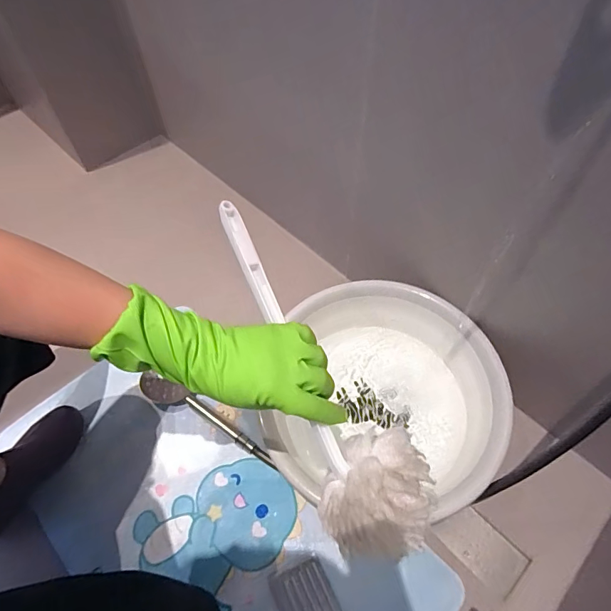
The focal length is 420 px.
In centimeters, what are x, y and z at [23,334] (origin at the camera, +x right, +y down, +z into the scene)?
(-22.5, 2.3, 33.8)

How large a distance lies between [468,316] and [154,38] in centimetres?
116.0

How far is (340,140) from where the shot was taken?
0.77 m

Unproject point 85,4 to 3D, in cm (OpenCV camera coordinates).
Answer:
(-54.8, -75.1, 105.5)

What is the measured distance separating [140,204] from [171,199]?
111mm

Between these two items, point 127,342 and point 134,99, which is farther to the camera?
point 134,99

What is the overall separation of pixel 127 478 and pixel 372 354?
18.70 inches

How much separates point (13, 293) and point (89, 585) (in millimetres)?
280

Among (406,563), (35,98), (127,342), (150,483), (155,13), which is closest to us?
(127,342)

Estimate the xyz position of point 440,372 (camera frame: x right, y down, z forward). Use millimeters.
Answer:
(237, 117, 742)

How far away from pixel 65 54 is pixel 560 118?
1.40 metres

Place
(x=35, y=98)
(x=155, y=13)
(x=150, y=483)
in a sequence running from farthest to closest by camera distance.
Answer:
1. (x=35, y=98)
2. (x=155, y=13)
3. (x=150, y=483)

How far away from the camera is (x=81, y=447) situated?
71.2 centimetres

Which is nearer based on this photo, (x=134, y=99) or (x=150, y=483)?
(x=150, y=483)

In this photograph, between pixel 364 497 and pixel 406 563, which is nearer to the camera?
pixel 364 497

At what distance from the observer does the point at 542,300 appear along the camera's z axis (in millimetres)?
570

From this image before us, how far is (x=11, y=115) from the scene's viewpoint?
3.784 feet

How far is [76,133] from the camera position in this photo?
1714 millimetres

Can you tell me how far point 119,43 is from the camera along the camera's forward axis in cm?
121.7

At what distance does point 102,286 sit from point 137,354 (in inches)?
2.69

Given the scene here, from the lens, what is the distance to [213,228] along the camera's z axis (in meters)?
1.08

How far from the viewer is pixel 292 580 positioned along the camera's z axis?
613 mm

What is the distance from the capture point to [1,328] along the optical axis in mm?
327
